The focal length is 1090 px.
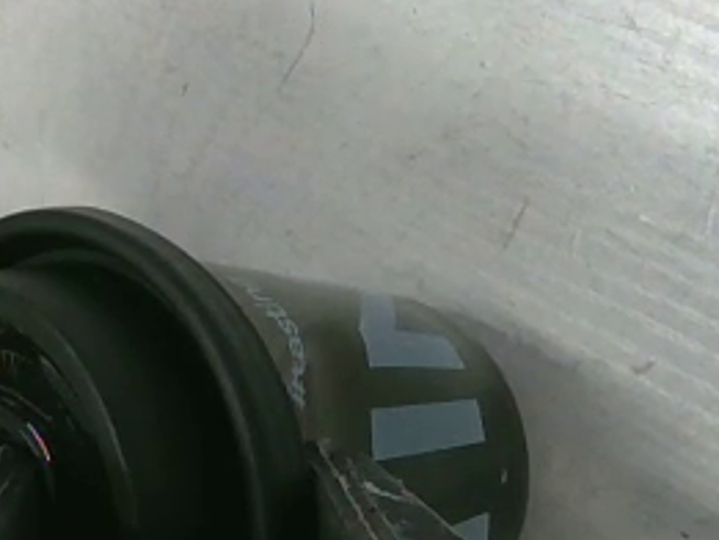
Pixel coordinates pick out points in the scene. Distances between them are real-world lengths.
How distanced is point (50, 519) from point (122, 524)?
1.3 cm

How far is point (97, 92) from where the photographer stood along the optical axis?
0.942 feet

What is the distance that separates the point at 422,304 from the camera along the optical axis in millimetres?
220

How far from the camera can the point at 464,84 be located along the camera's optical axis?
0.218m

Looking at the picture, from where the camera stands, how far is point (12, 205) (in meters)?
0.311

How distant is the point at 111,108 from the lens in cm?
28.4

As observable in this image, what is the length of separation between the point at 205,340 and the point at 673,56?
10.3cm

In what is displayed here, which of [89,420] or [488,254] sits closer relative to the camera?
[89,420]

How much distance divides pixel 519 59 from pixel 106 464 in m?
0.123

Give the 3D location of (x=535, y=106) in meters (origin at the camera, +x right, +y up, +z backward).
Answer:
(0.031, 0.030, -0.208)

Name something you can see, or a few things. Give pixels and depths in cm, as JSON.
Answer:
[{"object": "black lid", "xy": [106, 500], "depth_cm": 12.4}]

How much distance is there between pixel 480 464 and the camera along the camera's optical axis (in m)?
0.190

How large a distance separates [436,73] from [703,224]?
0.061 m

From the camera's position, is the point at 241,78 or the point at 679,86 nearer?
the point at 679,86

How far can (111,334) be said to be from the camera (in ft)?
0.434

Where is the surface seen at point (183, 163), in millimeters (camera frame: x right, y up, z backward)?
(-44, 26, -266)

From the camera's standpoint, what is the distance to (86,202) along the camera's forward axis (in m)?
0.290

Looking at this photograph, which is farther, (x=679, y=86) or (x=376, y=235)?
(x=376, y=235)
